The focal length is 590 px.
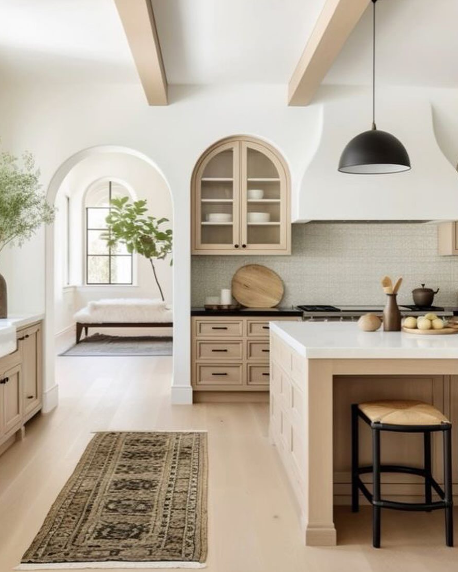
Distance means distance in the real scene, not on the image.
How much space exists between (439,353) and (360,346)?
0.34 meters

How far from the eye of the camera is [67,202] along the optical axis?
10887 mm

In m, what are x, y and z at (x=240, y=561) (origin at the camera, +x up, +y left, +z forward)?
(-1.14, -0.05, 2.46)

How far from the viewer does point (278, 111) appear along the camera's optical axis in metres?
5.38

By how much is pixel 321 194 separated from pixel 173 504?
9.93 feet

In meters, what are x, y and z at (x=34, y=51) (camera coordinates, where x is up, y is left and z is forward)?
(1.76, 1.46, 4.45)

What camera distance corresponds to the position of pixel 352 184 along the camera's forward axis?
17.0 ft

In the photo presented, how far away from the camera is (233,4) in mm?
3678

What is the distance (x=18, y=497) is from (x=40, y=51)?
317 cm

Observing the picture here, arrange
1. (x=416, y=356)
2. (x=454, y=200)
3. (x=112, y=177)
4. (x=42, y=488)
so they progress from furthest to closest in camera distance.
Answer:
1. (x=112, y=177)
2. (x=454, y=200)
3. (x=42, y=488)
4. (x=416, y=356)

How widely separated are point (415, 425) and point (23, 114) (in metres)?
4.26

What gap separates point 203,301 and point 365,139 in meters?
2.80

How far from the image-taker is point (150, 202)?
1133 centimetres

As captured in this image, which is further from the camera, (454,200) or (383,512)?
(454,200)

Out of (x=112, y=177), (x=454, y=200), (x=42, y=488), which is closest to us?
(x=42, y=488)

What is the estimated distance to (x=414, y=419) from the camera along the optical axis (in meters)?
2.58

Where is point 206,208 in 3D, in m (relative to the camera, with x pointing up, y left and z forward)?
(0.73, 0.21, 5.57)

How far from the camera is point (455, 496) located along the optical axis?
9.92 feet

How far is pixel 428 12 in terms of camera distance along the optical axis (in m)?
3.75

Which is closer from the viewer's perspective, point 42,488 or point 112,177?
point 42,488

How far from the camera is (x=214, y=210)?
556cm

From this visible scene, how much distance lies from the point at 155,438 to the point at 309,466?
72.7 inches

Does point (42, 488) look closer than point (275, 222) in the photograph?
Yes
